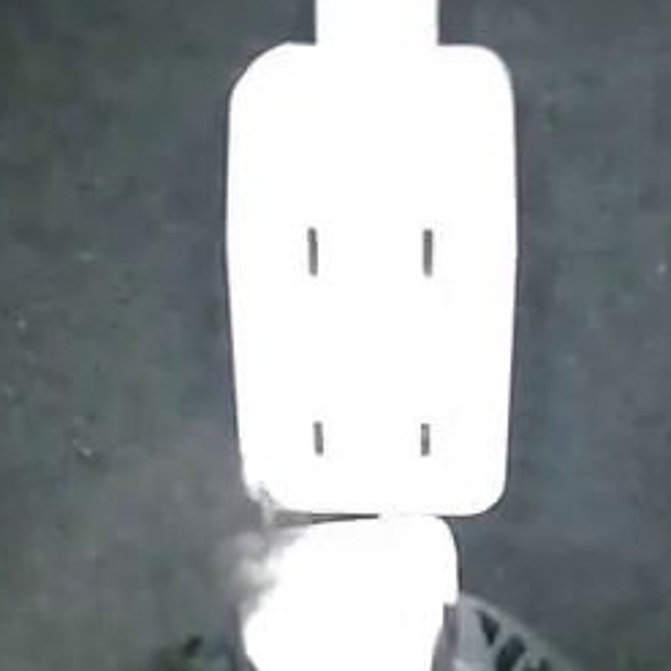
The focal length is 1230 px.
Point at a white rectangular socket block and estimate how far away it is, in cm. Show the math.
Pixel: (373, 134)
Endpoints: (226, 244), (514, 244)
Size in pixels = 514 - 226 = 288 px
True size ≈ 3.0 cm
Distance from the camera = focal length × true size / size in pixels = 1230 × 3.0 / 288 = 12.8 cm
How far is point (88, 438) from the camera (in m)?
0.157
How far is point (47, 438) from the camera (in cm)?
15.7
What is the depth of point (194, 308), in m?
0.149
